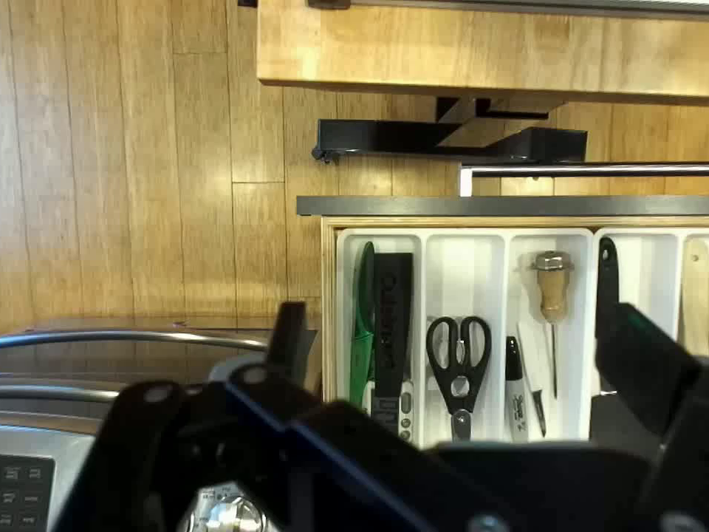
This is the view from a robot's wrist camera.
distant one of the point at [478, 394], the point at [469, 206]: the point at [478, 394]
distance camera to the point at [422, 326]: 654 millimeters
camera proximity the point at [534, 369] vs the drawer at [536, 206]: the drawer at [536, 206]
